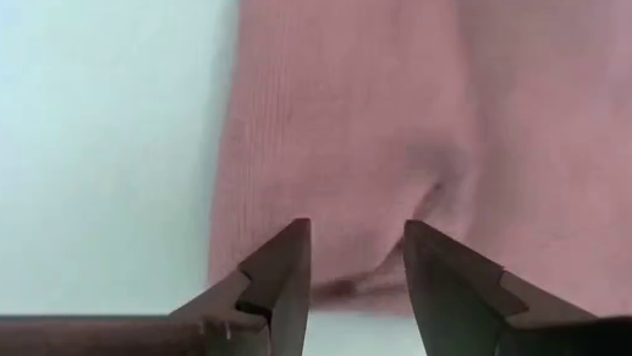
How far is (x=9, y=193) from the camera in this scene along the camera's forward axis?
13.4 centimetres

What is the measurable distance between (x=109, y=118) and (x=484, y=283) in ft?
0.452

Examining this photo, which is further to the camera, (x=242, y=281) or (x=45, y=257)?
(x=45, y=257)

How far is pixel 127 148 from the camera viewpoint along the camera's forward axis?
14.6 cm

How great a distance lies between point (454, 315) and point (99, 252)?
0.391ft

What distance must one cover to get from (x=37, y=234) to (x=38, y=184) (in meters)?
0.017

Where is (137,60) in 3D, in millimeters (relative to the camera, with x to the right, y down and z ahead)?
(-69, -46, 152)

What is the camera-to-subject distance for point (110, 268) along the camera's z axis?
0.450 feet

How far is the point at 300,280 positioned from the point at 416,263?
3.1 cm

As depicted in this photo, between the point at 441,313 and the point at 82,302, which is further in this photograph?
the point at 82,302

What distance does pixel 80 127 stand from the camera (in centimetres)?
14.4

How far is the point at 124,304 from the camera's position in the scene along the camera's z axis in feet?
0.446

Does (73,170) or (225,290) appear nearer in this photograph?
(225,290)

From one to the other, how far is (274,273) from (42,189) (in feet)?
0.360

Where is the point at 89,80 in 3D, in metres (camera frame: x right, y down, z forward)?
(-0.085, -0.037, 0.148)

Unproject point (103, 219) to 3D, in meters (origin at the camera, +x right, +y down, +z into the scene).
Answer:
(-0.075, 0.015, 0.140)

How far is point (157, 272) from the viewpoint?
0.140 meters

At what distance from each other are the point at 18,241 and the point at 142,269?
41mm

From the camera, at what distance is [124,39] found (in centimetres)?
15.3

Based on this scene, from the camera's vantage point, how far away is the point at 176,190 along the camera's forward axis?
0.148 meters

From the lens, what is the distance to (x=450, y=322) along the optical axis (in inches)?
3.01
